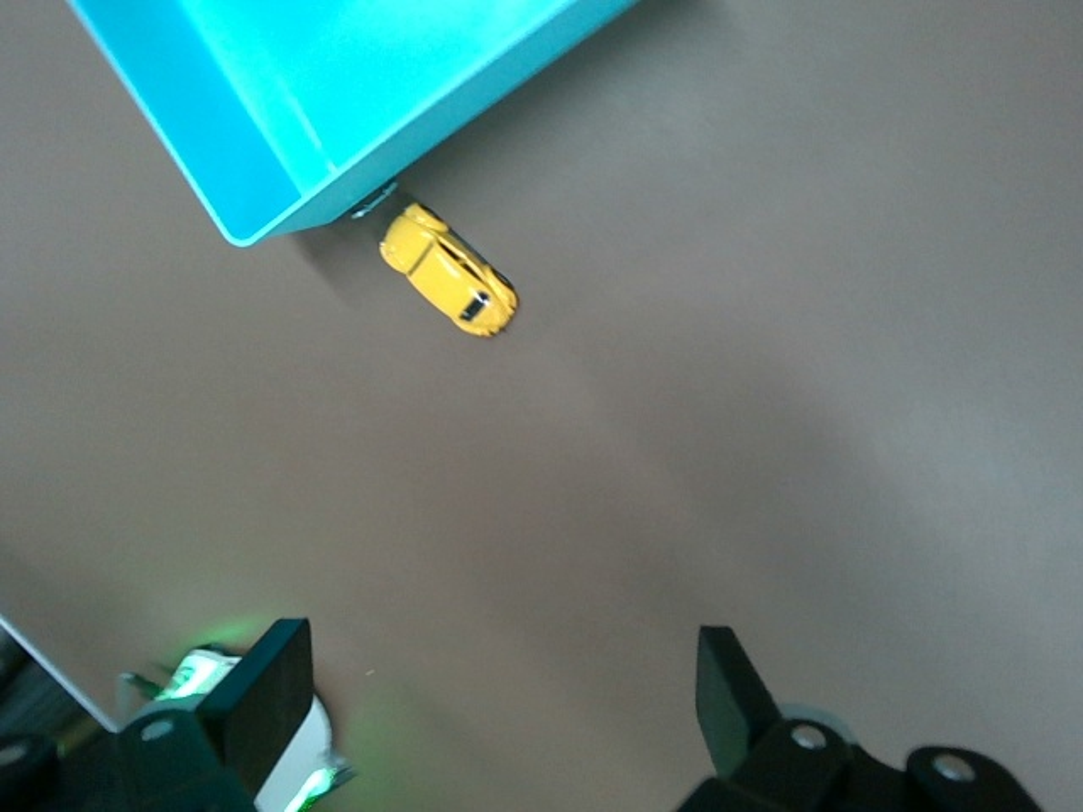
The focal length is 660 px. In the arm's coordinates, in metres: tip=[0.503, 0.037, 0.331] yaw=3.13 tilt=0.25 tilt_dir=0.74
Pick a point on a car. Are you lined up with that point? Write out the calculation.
Car: pixel (449, 291)
Spot straight below the gripper: (616, 380)
Gap right in the picture ~ -0.112 m
Gap up in the picture ~ 0.069 m
Picture right, in the arm's axes = (cos(yaw), sin(yaw)) = (cos(3.13), sin(3.13)) = (-1.000, 0.012)
Picture up, in the arm's axes = (-sin(yaw), cos(yaw)) = (-0.012, -1.000)
Move = gap right * picture right + gap up * picture up = -0.112 * (-1.000, 0.012) + 0.069 * (-0.012, -1.000) = (0.111, -0.070) m
Goal = tip + move = (0.503, 0.037) + (0.111, -0.070) = (0.614, -0.033) m
Length of the move = sqrt(0.111**2 + (-0.070)**2) = 0.131 m
Lined up (within 0.02 m)? 0.131 >= 0.02, so no
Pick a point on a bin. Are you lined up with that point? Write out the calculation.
Bin: pixel (339, 100)
Spot straight below the gripper: (616, 380)
Gap right in the picture ~ -0.196 m
Gap up in the picture ~ 0.202 m
Picture right, in the arm's axes = (cos(yaw), sin(yaw)) = (cos(3.13), sin(3.13)) = (-1.000, 0.012)
Picture up, in the arm's axes = (-sin(yaw), cos(yaw)) = (-0.012, -1.000)
Move = gap right * picture right + gap up * picture up = -0.196 * (-1.000, 0.012) + 0.202 * (-0.012, -1.000) = (0.194, -0.204) m
Goal = tip + move = (0.503, 0.037) + (0.194, -0.204) = (0.697, -0.167) m
Length of the move = sqrt(0.194**2 + (-0.204)**2) = 0.282 m
Lined up (within 0.02 m)? 0.282 >= 0.02, so no
